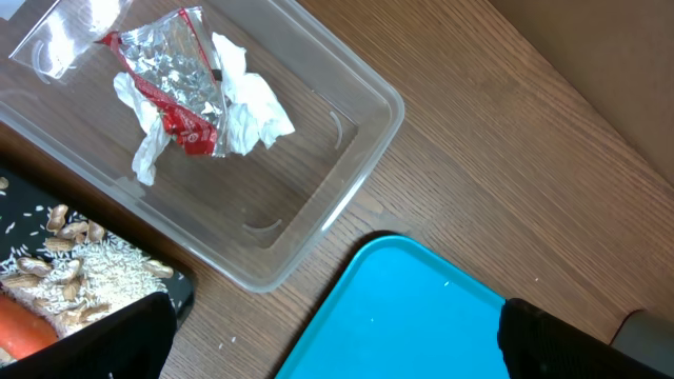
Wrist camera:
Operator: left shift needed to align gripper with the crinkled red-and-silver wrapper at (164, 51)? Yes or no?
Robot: Yes.
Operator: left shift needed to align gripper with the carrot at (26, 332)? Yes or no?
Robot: Yes.
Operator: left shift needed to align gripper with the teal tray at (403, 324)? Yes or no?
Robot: No.
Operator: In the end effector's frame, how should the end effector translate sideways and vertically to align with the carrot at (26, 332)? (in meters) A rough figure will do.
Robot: Left by 0.26 m and down by 0.16 m.
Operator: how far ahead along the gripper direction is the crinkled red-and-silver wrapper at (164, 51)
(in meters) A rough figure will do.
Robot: 0.22 m.
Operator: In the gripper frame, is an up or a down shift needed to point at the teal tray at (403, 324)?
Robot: Down.
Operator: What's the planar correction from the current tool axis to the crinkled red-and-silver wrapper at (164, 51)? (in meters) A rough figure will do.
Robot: Left by 0.14 m and up by 0.05 m.
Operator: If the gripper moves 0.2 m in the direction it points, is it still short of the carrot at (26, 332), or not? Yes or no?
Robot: No.
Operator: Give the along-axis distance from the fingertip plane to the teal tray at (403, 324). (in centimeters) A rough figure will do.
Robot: 19 cm.
